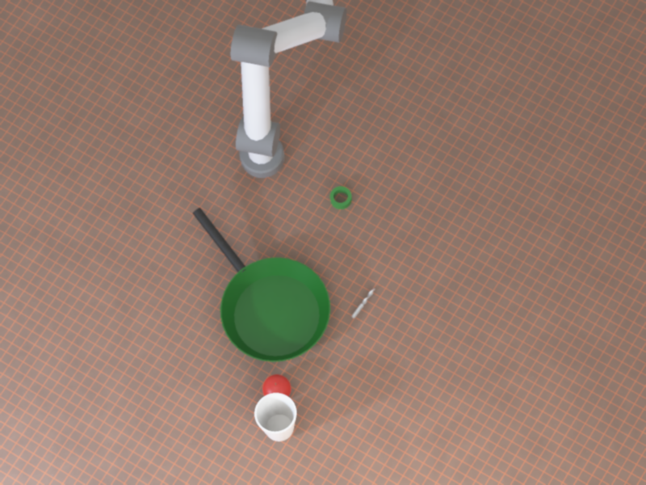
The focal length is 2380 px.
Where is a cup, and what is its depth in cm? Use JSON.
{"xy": [276, 416], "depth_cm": 510.9}
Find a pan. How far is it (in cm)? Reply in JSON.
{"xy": [270, 304], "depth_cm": 520.2}
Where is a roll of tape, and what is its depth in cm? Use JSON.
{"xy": [341, 191], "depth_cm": 528.1}
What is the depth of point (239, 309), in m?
5.20
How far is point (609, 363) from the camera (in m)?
5.11
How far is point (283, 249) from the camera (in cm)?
525.1
